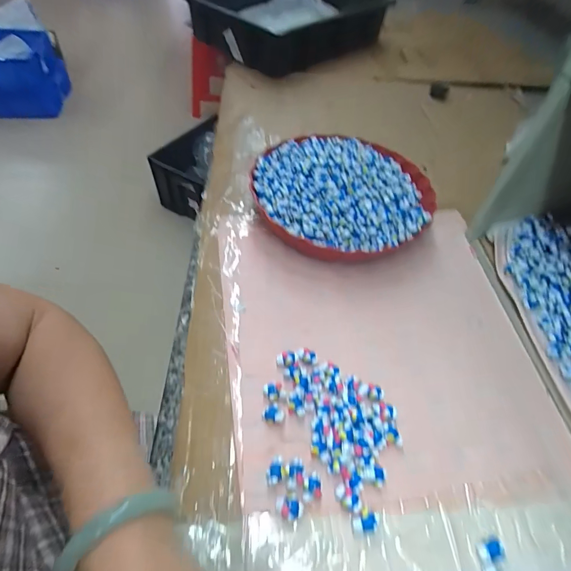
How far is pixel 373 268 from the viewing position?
1.461 ft

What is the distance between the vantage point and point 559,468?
1.048 feet

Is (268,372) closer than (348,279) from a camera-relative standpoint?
Yes

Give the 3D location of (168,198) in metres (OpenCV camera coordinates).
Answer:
(-0.538, -0.397, 1.649)

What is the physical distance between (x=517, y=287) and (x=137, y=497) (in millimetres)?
443

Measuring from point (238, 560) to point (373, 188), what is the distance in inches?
15.98

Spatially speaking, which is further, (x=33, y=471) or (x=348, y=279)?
(x=348, y=279)

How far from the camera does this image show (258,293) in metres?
0.419

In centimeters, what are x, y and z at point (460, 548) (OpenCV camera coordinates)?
(13.5, 20.3, 27.8)

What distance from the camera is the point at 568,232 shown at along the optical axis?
1.420 feet

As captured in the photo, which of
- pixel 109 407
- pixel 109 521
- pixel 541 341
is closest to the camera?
pixel 109 521

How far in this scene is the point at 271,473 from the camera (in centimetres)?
29.0

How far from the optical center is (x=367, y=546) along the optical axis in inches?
10.75

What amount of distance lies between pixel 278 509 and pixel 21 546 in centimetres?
16.6

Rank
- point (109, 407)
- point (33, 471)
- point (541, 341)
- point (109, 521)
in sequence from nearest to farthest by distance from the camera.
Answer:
point (109, 521)
point (109, 407)
point (33, 471)
point (541, 341)

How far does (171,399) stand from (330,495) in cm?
16.4

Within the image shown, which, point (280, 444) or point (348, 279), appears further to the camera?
point (348, 279)

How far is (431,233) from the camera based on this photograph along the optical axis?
1.665ft

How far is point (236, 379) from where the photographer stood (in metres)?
0.350

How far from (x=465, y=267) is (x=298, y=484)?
33.6 centimetres

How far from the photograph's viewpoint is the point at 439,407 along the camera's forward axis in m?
0.351

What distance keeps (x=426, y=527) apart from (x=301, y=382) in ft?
0.492

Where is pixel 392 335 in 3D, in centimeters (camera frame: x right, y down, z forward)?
(11.8, 5.5, 39.6)
